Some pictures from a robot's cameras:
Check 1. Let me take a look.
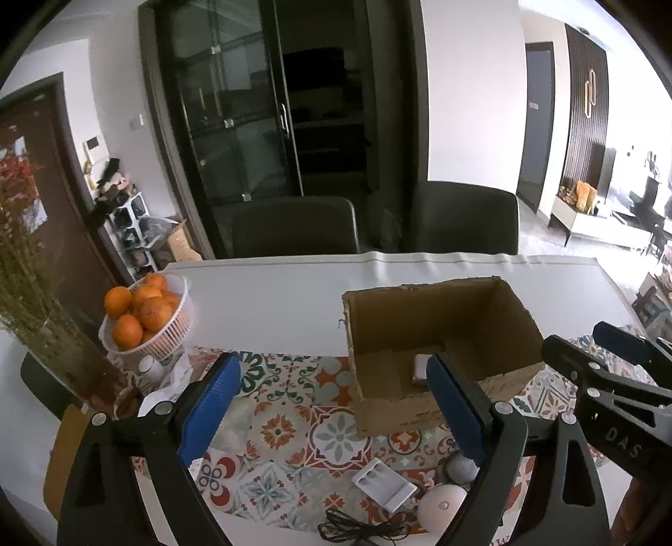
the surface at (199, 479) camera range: 270 mm
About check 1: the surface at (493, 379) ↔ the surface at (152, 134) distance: 1895 mm
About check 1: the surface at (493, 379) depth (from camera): 211 mm
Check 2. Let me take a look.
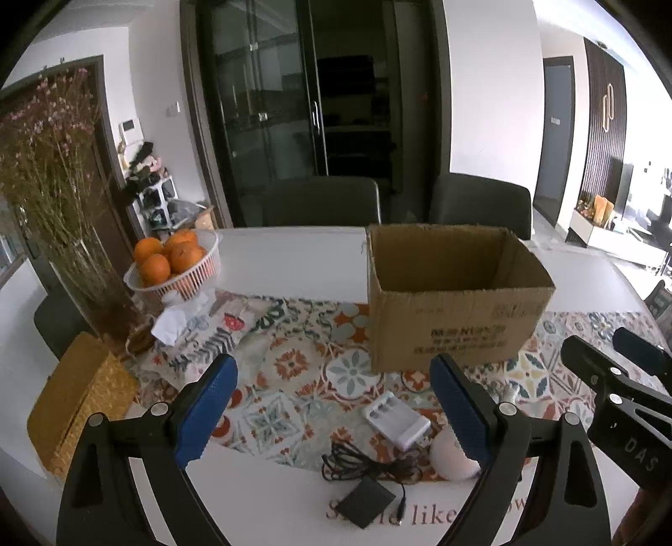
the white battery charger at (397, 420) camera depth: 272 mm
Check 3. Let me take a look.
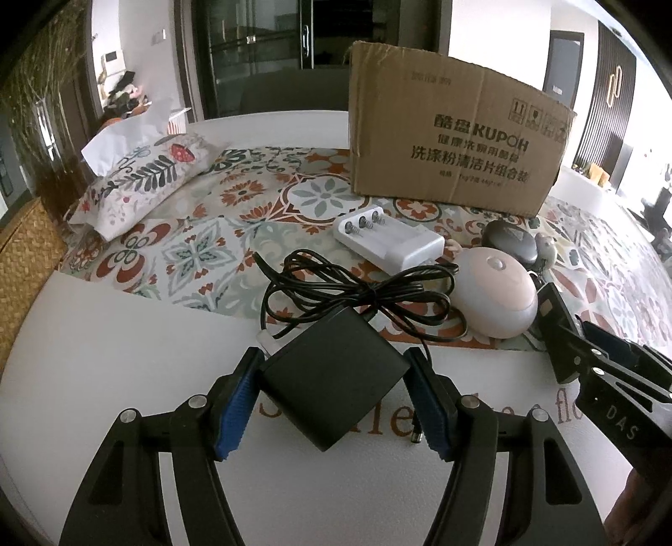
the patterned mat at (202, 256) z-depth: 193 mm
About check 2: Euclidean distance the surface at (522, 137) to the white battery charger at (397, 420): 1588 mm
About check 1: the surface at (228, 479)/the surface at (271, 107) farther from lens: the surface at (271, 107)
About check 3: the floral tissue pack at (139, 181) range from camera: 210 mm
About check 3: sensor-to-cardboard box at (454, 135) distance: 177 mm
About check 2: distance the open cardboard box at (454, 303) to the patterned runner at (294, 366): 242 mm
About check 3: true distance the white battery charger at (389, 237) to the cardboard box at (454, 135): 115 mm
